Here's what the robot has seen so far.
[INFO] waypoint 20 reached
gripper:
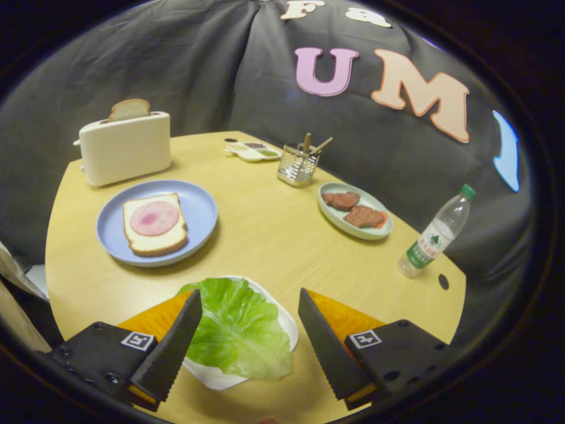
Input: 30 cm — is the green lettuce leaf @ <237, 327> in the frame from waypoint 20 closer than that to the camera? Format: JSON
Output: {"answer": true}
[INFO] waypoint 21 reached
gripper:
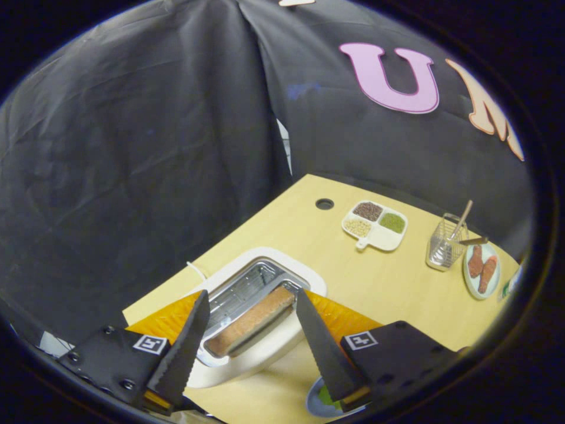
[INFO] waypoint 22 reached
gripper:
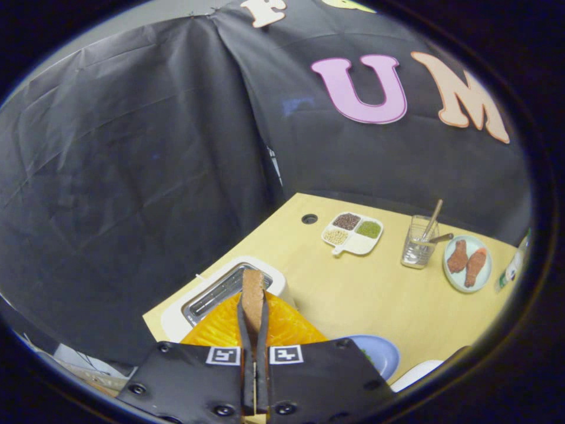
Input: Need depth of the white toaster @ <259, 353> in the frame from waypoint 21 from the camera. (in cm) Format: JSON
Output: {"answer_cm": 11.6}
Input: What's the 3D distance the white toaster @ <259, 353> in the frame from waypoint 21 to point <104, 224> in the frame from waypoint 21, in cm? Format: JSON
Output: {"answer_cm": 55.7}
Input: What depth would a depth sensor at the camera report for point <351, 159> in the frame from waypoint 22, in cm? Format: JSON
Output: {"answer_cm": 64.6}
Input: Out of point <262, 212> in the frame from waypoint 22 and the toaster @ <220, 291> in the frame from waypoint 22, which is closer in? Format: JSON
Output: {"answer": "toaster @ <220, 291> in the frame from waypoint 22"}
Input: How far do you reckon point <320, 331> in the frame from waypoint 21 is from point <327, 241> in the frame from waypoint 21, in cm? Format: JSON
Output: {"answer_cm": 35.1}
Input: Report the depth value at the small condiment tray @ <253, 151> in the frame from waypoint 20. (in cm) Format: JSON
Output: {"answer_cm": 59.8}
